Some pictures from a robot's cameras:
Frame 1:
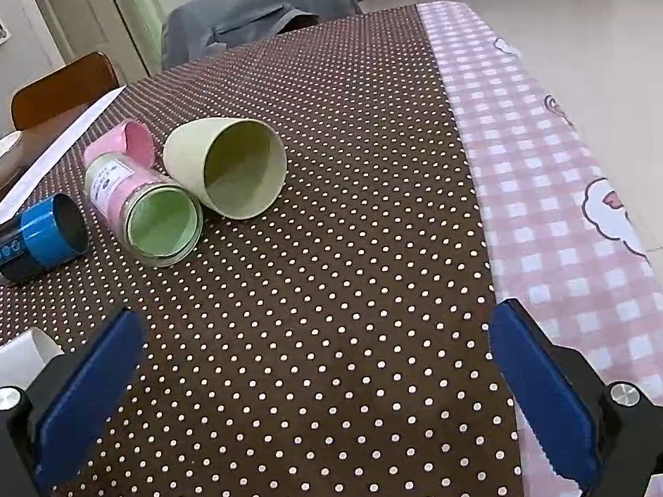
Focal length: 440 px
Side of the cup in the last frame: left.
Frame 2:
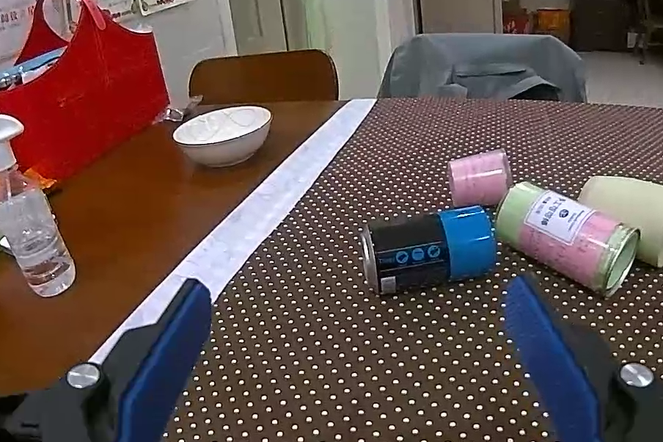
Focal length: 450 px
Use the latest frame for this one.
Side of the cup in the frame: right.
